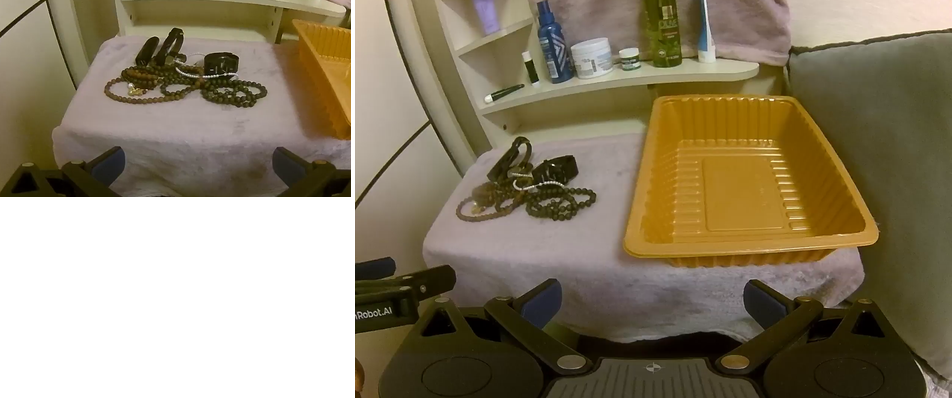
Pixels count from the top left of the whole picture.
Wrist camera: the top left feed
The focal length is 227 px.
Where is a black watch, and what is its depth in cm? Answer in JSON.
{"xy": [222, 61], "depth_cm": 34.2}
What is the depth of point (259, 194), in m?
0.31
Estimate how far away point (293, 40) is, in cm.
46.3
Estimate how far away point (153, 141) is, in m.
0.27
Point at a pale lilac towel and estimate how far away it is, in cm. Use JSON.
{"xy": [181, 132], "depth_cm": 28.0}
